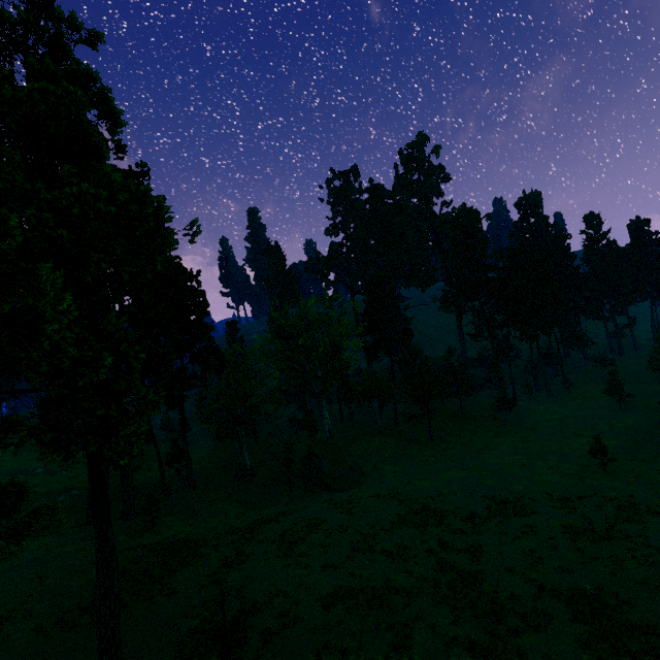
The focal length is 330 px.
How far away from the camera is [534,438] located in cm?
4522

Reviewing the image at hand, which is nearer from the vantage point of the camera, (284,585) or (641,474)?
(284,585)

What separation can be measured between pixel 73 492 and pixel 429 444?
4770 centimetres

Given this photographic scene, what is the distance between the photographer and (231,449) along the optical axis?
58.6 m

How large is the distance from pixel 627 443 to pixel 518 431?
1253 centimetres

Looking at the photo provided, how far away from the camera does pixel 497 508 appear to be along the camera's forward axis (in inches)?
1172

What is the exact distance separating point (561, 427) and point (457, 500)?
25.7 meters

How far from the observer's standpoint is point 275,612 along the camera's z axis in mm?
20281

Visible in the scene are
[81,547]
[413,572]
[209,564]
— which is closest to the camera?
[413,572]

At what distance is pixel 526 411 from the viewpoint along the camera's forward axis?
5544 centimetres

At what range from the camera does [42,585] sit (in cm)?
2455

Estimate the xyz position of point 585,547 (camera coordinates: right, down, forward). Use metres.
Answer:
(17.47, 14.86, 22.59)

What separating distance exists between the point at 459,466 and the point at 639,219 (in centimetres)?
8101

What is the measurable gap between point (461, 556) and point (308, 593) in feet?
35.7

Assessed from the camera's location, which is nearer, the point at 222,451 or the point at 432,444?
the point at 432,444

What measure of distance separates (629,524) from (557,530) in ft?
15.7

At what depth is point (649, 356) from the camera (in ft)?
211

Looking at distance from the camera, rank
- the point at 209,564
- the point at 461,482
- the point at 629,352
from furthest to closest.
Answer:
the point at 629,352
the point at 461,482
the point at 209,564

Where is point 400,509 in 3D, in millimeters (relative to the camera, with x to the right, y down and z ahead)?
(6676, 17007, 31188)

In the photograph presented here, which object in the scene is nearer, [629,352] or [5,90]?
[5,90]

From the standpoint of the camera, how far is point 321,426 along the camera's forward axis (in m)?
62.5

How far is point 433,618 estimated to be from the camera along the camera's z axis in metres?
18.3

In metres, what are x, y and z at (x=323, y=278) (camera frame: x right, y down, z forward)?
(-1.50, -11.42, 73.81)
